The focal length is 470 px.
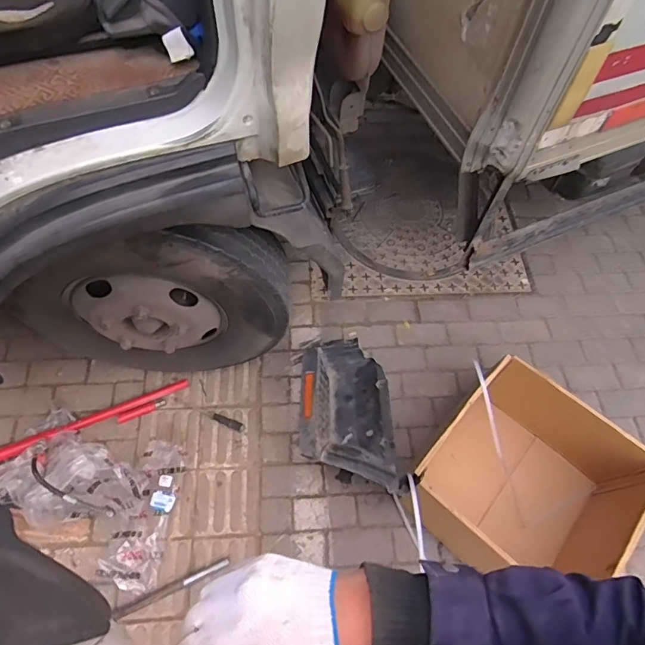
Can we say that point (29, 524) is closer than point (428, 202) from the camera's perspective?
Yes

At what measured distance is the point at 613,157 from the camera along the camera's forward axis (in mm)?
1353

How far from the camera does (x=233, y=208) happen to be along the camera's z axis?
0.907 metres

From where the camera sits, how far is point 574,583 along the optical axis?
38.0 centimetres

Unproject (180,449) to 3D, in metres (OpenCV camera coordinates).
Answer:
(-0.441, 0.396, 1.464)

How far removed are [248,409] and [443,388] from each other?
679 mm

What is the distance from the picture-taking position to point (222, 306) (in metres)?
1.248

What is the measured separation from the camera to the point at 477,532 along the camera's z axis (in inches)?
45.15

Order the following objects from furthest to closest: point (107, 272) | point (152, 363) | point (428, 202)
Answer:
point (428, 202), point (152, 363), point (107, 272)

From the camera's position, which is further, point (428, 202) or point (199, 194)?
point (428, 202)

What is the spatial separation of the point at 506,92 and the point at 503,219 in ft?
4.147

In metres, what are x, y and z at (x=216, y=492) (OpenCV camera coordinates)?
(-0.328, 0.527, 1.457)

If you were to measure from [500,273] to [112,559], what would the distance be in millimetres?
1663

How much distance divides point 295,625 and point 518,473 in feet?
4.391

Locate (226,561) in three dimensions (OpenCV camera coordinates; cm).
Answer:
(-27.7, 69.4, 136.3)

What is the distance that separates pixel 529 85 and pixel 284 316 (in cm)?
78.5

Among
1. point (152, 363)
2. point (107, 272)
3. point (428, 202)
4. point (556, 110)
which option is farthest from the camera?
point (428, 202)

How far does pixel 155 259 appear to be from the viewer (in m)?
1.031

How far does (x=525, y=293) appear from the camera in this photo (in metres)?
1.852

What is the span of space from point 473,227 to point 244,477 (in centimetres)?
102.2

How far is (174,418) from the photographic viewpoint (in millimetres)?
1571

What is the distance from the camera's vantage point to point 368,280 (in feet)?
6.050

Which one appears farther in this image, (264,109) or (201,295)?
(201,295)
